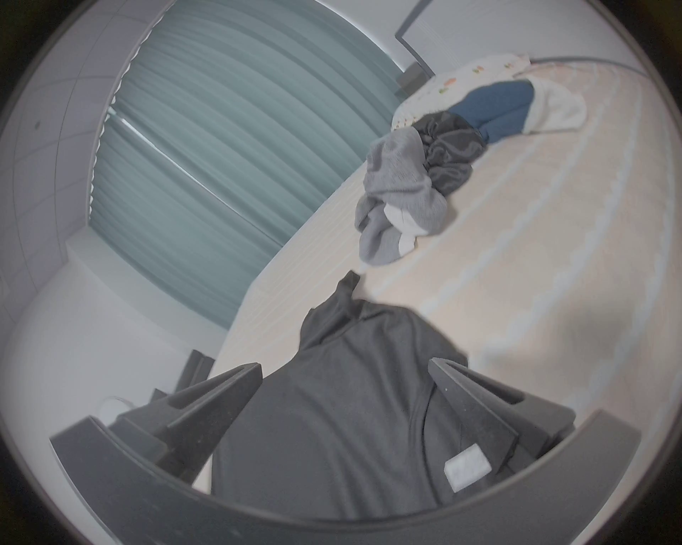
estimated depth of the surface at (425,220):
222 millimeters
the surface at (221,268) ↔ the surface at (309,170) distance:
1311 millimeters
depth margin the surface at (299,168) over the surface at (426,182):
1038 millimeters
nearest pick (the surface at (309,170), the surface at (331,418)):
the surface at (331,418)
the surface at (336,314)/the surface at (221,268) closer to camera:
the surface at (336,314)
